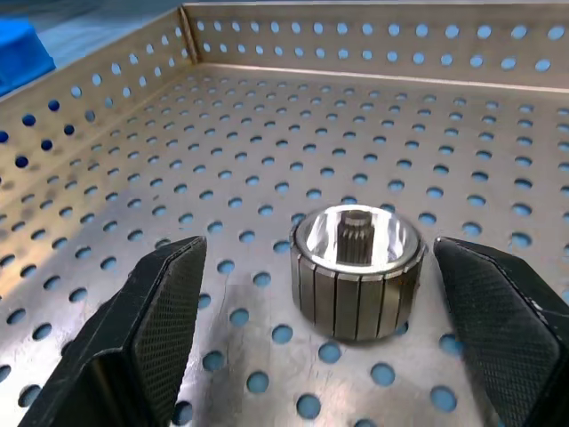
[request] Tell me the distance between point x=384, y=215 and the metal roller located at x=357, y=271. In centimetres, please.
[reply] 2.2 cm.
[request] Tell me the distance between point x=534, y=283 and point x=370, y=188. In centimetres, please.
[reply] 7.6 cm.
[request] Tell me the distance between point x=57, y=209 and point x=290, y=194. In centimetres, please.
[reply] 10.6 cm.
